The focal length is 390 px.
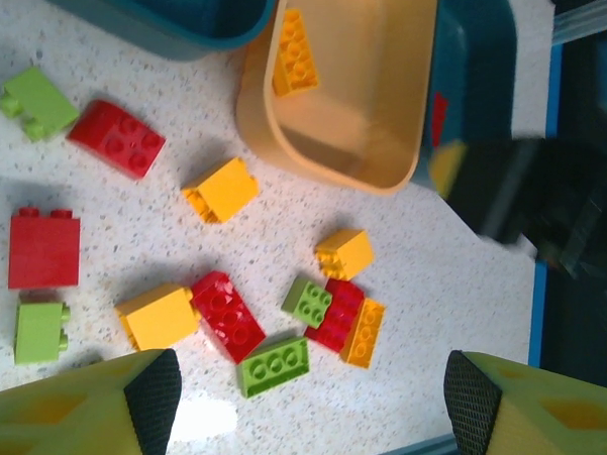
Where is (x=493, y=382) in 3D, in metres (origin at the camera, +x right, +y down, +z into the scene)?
(0.035, 0.029, 0.072)

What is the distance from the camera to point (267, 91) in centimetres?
25.3

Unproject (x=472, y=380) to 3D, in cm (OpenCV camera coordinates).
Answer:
(3.4, 3.1, 8.0)

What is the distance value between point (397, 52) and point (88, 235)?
321 mm

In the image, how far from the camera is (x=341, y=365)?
384mm

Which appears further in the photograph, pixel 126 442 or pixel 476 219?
pixel 476 219

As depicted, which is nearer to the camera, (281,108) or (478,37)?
(281,108)

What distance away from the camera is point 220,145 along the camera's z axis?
30.5cm

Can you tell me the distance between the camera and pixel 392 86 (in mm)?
382

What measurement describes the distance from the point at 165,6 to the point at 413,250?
1.111 ft

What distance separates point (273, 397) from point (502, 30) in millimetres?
483

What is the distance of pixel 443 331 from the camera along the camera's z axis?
19.24 inches

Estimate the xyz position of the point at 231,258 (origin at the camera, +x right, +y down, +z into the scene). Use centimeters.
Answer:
(-5.7, 2.5, 31.2)

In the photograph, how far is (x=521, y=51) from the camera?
2.016 ft

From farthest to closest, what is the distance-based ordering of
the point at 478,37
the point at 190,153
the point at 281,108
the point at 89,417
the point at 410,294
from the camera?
the point at 478,37 → the point at 410,294 → the point at 281,108 → the point at 190,153 → the point at 89,417

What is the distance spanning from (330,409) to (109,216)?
266 millimetres

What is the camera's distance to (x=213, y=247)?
0.302 metres

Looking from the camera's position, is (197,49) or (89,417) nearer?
(89,417)

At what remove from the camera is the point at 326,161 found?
0.365m

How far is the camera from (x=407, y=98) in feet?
1.198

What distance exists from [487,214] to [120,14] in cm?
22.7

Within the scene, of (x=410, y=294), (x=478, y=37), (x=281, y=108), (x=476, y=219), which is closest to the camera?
(x=476, y=219)

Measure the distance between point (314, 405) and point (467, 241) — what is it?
298 millimetres
